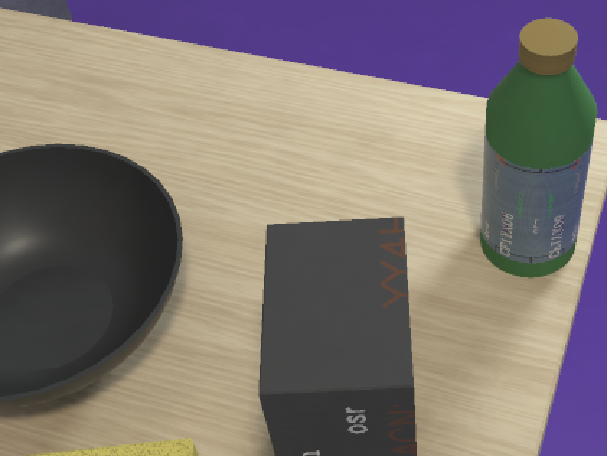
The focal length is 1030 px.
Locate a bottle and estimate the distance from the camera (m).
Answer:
(537, 155), 0.560 m

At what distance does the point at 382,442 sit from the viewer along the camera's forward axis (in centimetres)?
45.2

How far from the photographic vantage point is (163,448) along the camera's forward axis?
0.55 meters

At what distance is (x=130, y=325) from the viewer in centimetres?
64.2

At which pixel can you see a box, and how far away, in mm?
[340, 381], 420 mm

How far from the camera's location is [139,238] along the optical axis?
66.9 cm

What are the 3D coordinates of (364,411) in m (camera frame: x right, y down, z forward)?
(0.025, 0.077, 0.432)

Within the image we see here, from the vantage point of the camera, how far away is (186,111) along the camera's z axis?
774 mm

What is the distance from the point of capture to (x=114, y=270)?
0.68m

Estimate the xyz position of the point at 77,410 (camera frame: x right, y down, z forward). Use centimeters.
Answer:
(-13.4, 10.8, 61.8)

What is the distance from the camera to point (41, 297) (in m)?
0.67

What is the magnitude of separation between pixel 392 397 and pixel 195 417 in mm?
213

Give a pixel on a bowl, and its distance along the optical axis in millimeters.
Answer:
(20,276), 683 millimeters

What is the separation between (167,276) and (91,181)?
97 mm

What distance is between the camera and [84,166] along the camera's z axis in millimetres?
679
